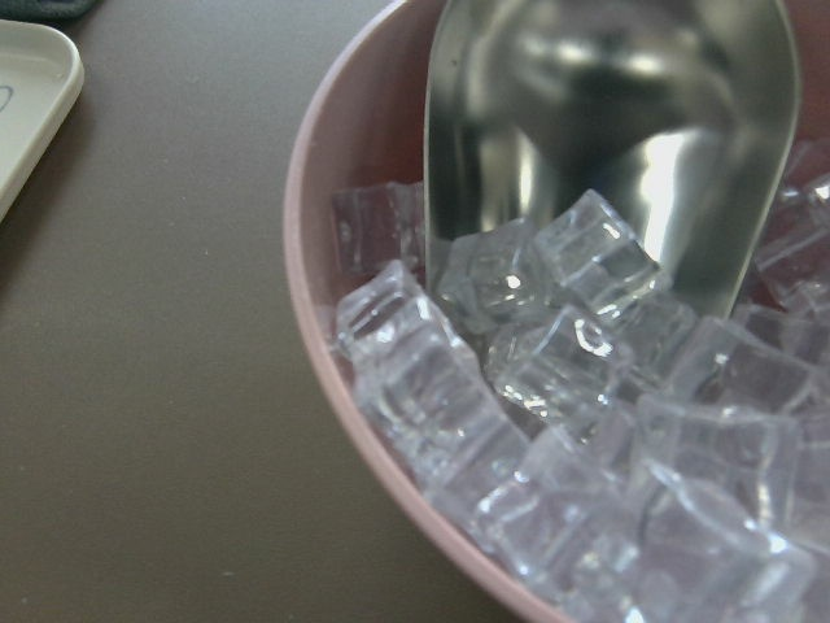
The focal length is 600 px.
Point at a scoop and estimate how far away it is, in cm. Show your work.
Pixel: (658, 104)
Opposite edges: (426, 157), (785, 157)
Size in the image = 785 − 426 = 359 px
Physical size ≈ 9.9 cm
Depth = focal length × physical size / size in the image = 600 × 9.9 / 359 = 16.5 cm
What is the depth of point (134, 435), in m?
0.206
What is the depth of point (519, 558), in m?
0.120
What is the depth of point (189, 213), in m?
0.247
